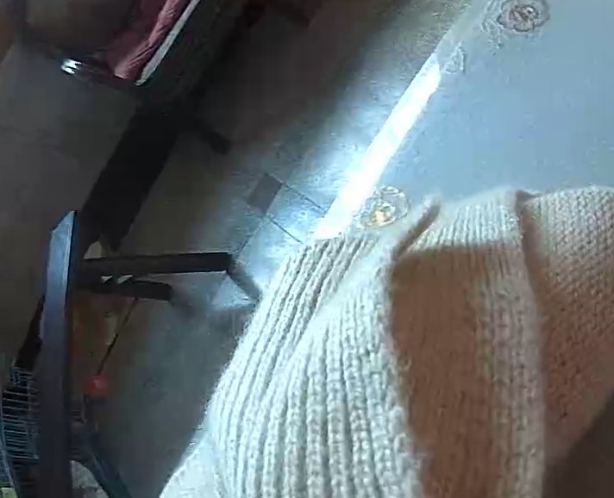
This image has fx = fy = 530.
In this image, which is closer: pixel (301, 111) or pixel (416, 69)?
Pixel (416, 69)
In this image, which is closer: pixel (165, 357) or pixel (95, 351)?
Pixel (165, 357)
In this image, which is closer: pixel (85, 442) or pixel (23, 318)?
Pixel (85, 442)
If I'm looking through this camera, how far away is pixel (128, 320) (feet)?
6.0 feet
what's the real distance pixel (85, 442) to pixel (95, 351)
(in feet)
1.2 feet
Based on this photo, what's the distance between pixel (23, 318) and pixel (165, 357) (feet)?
3.1 feet
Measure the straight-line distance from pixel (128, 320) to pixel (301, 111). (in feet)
3.1 feet
